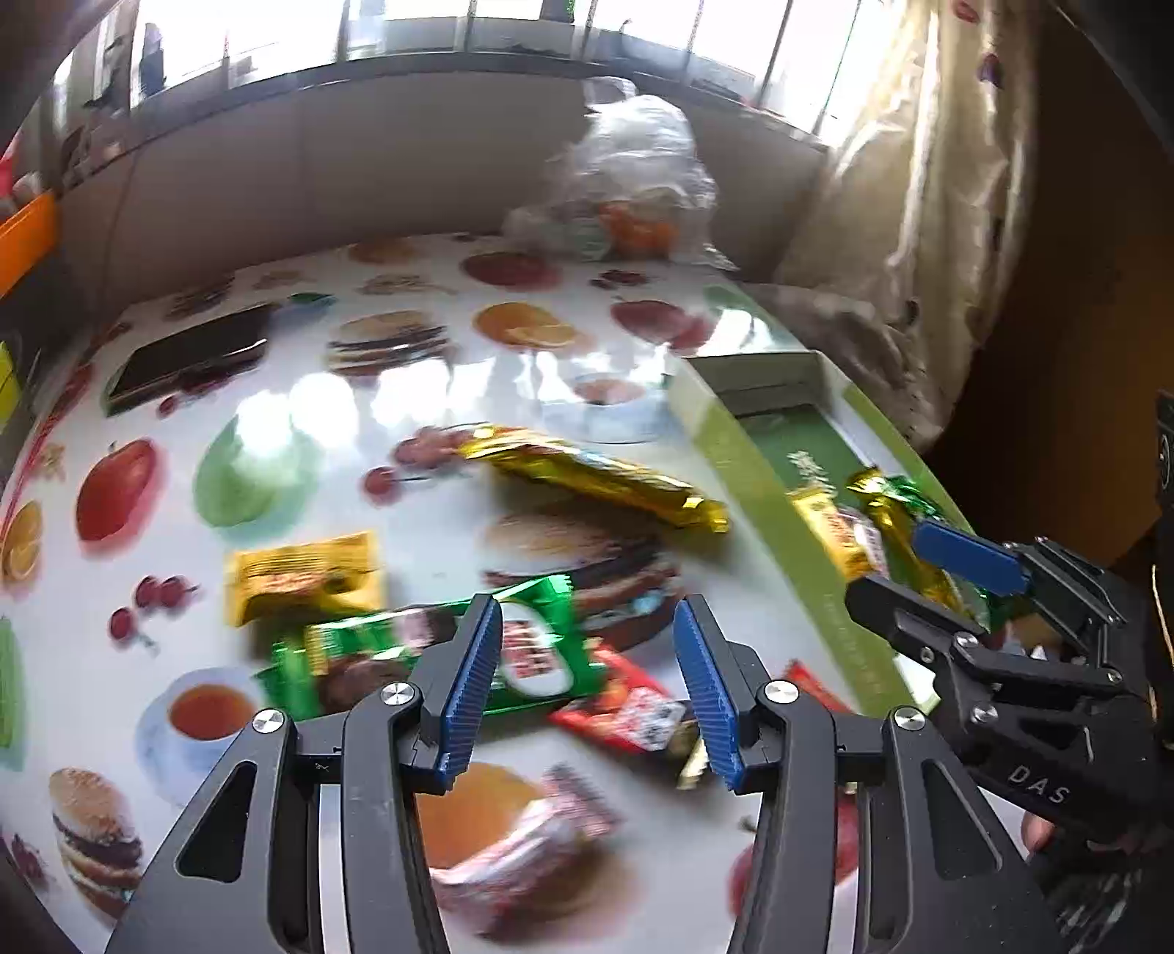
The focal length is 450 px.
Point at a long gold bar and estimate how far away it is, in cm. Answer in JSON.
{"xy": [594, 476], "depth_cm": 21.8}
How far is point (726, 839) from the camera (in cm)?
13.7
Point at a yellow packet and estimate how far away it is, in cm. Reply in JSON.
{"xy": [304, 575], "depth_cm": 15.9}
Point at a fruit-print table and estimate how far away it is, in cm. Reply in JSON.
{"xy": [308, 411], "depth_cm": 23.7}
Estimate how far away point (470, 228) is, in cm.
45.7
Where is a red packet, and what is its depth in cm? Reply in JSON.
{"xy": [630, 708], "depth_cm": 15.6}
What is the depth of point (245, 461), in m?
0.206
